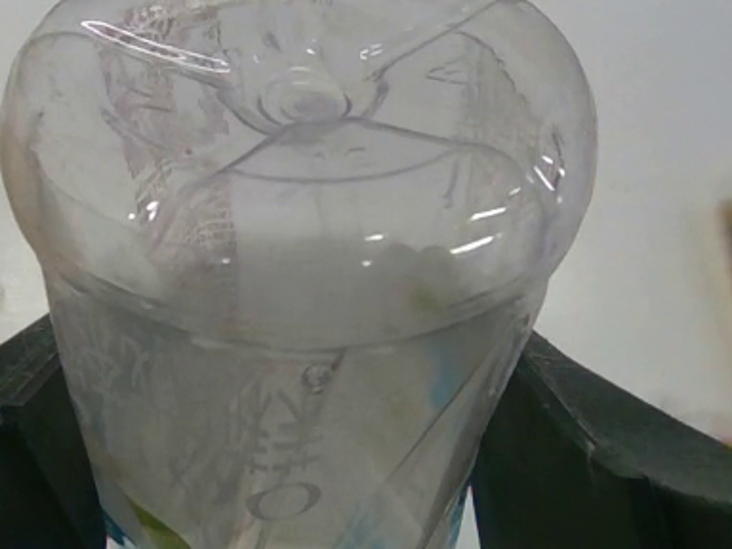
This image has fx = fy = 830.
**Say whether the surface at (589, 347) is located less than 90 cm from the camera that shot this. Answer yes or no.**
Yes.

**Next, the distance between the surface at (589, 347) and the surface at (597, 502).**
51.4 cm.

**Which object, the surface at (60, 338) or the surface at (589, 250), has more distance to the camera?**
The surface at (589, 250).

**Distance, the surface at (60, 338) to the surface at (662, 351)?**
54.0 cm.

